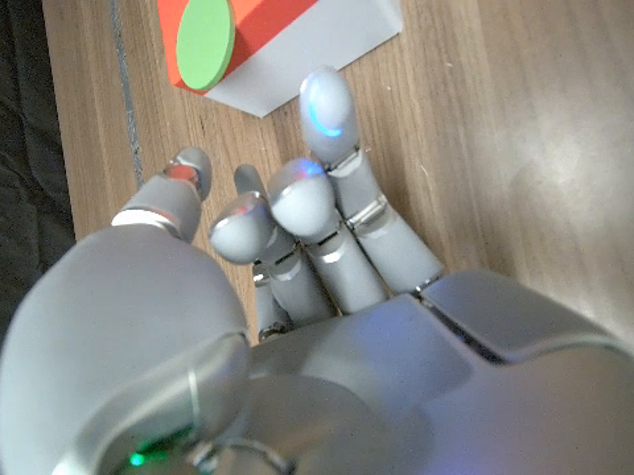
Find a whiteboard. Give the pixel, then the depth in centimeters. not visible
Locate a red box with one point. (300,38)
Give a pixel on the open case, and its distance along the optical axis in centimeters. no open case visible
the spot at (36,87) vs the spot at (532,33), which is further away the spot at (36,87)
